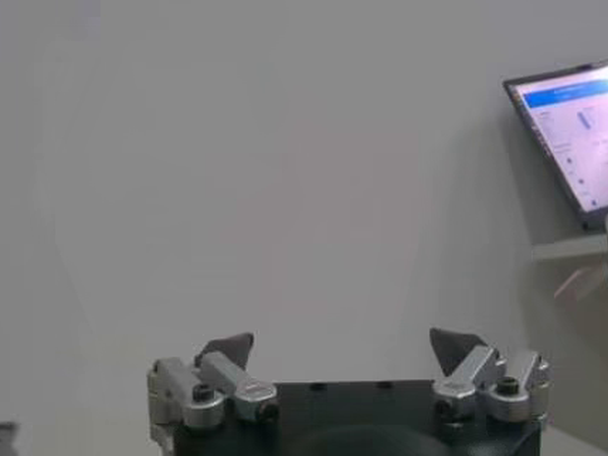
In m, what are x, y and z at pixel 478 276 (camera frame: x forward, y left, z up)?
(0.654, -0.251, -0.070)

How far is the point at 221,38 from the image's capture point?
65.5 centimetres

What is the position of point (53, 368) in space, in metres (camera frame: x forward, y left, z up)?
(0.593, 0.312, -0.176)

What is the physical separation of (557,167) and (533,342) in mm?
250

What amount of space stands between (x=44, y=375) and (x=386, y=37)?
646 millimetres

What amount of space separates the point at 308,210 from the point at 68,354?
1.166ft

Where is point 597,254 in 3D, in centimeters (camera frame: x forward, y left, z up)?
(51.4, -33.8, -3.0)

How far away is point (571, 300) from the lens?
662 millimetres

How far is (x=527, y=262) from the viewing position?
2.182 feet

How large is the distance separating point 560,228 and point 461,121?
22.0 cm

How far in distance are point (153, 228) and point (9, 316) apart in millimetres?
204

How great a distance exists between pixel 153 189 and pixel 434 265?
0.395 meters

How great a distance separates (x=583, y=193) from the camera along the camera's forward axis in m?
0.589

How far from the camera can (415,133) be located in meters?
0.668

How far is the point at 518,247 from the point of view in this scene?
2.183ft

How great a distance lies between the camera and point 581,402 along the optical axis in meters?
0.652

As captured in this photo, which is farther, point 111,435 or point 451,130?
point 451,130

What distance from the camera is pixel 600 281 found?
556 millimetres

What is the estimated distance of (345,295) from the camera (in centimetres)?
63.3

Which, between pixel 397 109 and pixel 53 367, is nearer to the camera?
pixel 53 367
